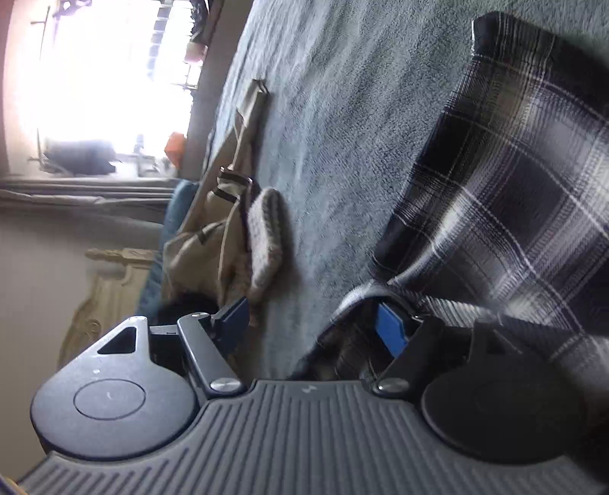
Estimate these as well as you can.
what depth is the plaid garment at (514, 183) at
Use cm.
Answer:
Approximately 9.0 centimeters.
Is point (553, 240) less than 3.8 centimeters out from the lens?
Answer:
No.
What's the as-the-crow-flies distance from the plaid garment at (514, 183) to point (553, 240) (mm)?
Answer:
Approximately 29 millimeters.
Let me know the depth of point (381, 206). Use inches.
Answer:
Approximately 6.9 inches.
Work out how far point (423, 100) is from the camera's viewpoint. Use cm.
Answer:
Approximately 14.1 centimeters.
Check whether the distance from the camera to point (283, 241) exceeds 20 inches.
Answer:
No.
